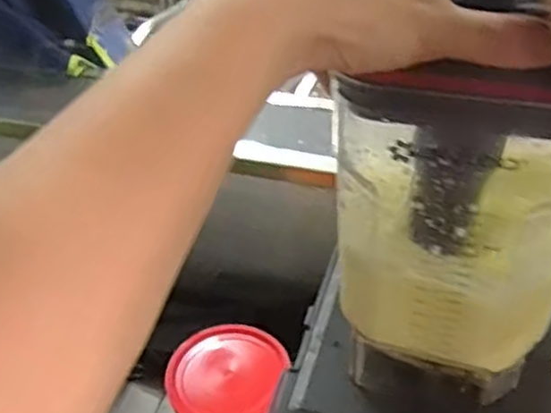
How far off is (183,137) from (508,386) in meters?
0.321

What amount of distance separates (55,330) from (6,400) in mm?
22

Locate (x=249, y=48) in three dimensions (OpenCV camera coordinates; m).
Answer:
(-0.008, -0.050, 0.241)

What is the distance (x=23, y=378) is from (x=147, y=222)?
0.057m

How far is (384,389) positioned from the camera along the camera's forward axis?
1.491ft

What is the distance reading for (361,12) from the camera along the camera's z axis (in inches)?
10.51

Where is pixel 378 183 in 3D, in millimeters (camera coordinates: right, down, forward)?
(49, -10, 338)

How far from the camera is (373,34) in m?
0.274

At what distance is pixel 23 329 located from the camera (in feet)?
0.620

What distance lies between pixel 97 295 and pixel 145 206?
3.1 cm

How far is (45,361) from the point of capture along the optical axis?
19.0 centimetres

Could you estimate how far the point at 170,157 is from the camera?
0.727ft

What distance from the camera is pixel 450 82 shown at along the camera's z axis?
29.3cm

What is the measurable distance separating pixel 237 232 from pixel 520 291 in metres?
0.367

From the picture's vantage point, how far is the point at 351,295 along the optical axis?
1.340 feet

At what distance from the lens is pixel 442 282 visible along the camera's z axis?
370 millimetres

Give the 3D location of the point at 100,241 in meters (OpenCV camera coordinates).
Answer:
(-0.050, 0.011, 0.207)

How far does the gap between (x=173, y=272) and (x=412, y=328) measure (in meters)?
0.199
